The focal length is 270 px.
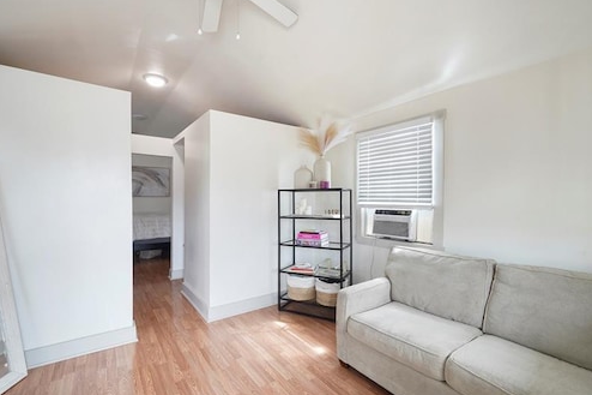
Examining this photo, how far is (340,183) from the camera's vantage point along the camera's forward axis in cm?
334

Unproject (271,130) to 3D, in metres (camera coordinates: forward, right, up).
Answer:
(3.25, -0.29, 0.82)

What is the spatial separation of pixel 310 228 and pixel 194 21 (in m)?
2.53

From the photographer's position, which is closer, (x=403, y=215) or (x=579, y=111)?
(x=579, y=111)

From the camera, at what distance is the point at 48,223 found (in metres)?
2.14

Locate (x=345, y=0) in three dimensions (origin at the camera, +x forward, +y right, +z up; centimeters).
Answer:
(190, 36, 141)

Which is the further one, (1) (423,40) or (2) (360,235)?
(2) (360,235)

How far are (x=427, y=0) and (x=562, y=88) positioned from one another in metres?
1.07

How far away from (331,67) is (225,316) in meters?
2.79

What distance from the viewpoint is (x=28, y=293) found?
6.82ft

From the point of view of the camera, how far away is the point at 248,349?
2.30m

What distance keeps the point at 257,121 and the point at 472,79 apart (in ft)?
7.03

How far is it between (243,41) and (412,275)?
2.56m

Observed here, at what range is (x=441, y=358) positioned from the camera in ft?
4.78

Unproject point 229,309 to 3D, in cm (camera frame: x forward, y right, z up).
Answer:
(293, -72, -121)

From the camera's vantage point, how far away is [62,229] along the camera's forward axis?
2.19 metres

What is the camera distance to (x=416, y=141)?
2564mm

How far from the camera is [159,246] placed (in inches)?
212

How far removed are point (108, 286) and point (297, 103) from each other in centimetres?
271

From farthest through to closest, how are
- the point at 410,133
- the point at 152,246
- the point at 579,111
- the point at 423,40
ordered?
the point at 152,246
the point at 410,133
the point at 423,40
the point at 579,111

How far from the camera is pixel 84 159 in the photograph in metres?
2.27

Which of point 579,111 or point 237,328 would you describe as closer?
point 579,111

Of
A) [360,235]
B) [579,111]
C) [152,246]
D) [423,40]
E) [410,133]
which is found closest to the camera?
[579,111]
